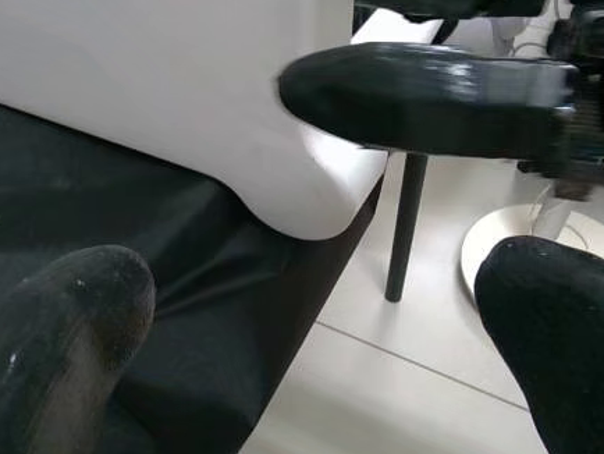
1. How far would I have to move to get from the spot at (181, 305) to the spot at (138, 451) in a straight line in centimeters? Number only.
5.8
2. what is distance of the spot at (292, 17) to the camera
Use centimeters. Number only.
15.9
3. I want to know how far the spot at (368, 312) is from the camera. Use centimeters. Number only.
102.4
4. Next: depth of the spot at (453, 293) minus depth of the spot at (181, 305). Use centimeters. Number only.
81.0
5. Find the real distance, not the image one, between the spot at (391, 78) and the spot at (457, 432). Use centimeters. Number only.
85.1
